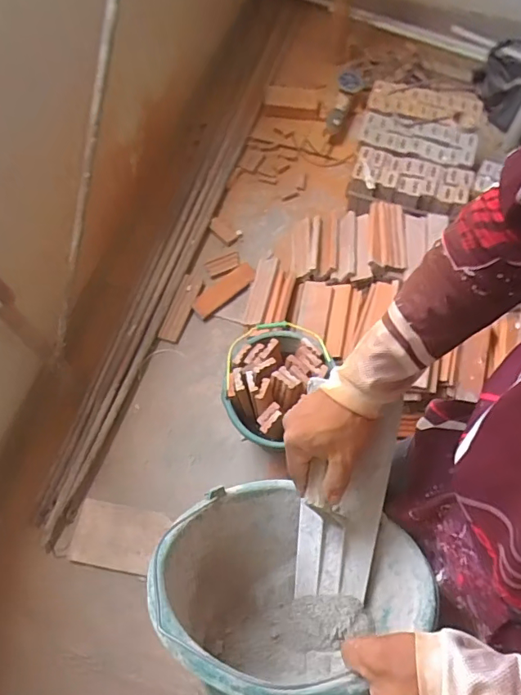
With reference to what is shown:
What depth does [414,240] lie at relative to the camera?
1.48 metres

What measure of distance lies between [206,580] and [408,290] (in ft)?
1.27

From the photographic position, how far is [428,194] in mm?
1490

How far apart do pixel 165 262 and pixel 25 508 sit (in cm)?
78.7

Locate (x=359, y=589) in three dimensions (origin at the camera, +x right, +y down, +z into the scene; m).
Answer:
(0.112, 0.275, 0.542)

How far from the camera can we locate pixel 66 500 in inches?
49.94

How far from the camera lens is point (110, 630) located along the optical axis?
3.761ft

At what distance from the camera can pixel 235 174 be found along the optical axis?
1797 mm

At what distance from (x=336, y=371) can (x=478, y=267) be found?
15.3 centimetres

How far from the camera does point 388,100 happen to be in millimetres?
1640

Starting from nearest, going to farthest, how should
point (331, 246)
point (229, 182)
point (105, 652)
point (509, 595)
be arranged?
point (509, 595), point (105, 652), point (331, 246), point (229, 182)

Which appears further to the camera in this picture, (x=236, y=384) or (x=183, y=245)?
(x=183, y=245)

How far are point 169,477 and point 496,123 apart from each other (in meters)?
1.63

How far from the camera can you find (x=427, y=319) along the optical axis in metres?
0.45

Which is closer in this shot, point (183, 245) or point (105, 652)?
point (105, 652)

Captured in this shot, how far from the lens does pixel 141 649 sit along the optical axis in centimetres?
113.4

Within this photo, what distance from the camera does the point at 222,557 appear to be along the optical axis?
1.865 feet

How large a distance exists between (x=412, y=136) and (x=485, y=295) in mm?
1295

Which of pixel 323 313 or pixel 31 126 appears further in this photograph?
pixel 323 313

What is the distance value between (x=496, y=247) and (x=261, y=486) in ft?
1.17

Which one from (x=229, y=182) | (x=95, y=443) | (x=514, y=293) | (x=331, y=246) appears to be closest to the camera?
(x=514, y=293)

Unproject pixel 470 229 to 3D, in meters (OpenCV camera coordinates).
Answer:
(0.178, -0.099, 0.436)

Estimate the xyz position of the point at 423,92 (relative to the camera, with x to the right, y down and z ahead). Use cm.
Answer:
(51.4, -79.6, 166.8)
